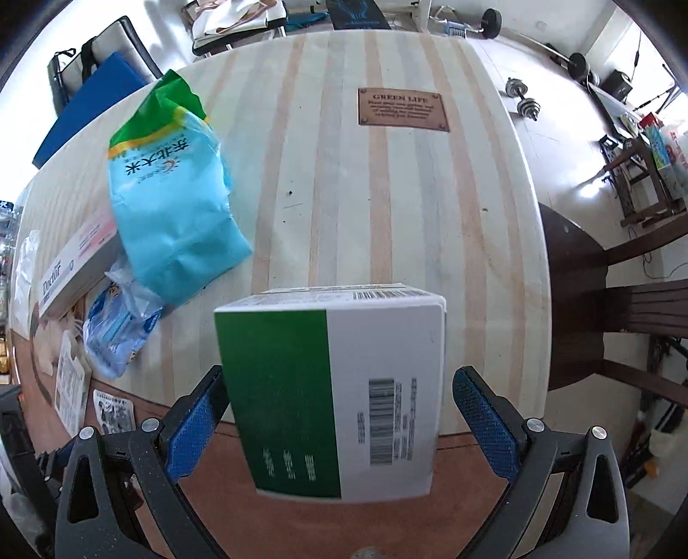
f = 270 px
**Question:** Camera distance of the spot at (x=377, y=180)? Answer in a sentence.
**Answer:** I'd say 6.9 inches.

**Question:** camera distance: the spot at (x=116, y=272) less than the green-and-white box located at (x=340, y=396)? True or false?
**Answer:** False

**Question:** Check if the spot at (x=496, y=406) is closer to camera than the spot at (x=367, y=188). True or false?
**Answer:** True

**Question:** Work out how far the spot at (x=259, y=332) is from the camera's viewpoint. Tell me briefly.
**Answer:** Maybe 3.1 inches.

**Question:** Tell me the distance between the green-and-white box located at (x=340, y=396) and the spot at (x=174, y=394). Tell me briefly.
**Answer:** approx 6.3 inches

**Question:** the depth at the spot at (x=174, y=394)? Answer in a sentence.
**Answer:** It's about 6.4 inches away.

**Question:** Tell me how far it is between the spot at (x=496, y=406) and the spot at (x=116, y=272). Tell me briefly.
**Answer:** ~10.1 inches

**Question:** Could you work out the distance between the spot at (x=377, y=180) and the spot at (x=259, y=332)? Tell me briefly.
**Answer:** Straight line: 5.6 inches.

